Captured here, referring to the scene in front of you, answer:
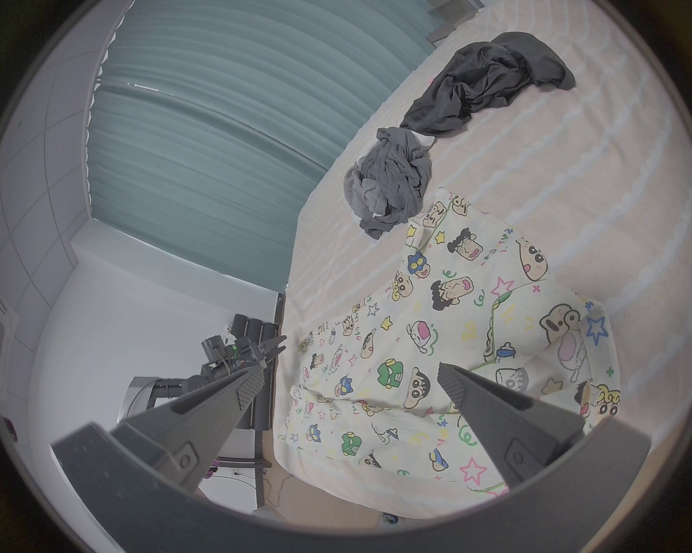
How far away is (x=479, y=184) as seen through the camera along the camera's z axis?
0.797ft

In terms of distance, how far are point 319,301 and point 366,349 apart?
0.270 meters

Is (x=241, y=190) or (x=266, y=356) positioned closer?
(x=266, y=356)

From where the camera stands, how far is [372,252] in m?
0.423

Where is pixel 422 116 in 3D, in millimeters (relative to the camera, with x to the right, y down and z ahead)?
(192, -394, 352)

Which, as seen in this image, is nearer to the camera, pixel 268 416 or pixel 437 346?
pixel 437 346

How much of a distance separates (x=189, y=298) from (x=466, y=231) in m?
2.390

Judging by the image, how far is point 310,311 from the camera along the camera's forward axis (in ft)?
1.922

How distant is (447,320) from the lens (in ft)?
0.744

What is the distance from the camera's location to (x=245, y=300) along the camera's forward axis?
6.994 feet

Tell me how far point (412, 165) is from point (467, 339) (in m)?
0.348

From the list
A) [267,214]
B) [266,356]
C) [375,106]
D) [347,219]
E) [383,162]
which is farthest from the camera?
[267,214]

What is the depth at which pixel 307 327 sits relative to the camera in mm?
572

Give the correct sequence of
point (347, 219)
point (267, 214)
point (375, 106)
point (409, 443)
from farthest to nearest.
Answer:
point (267, 214) > point (375, 106) > point (347, 219) > point (409, 443)

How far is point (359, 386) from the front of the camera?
0.299 meters

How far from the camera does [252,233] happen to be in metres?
1.789

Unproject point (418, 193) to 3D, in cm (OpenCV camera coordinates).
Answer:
(14.7, -16.7, 34.2)

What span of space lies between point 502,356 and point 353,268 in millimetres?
371

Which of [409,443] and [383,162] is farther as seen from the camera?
[383,162]

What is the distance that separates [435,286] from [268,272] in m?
2.276

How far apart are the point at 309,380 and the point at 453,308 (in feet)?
1.230

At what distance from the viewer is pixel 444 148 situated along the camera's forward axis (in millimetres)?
329

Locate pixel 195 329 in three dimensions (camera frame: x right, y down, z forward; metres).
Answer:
(-1.580, 0.557, 1.606)
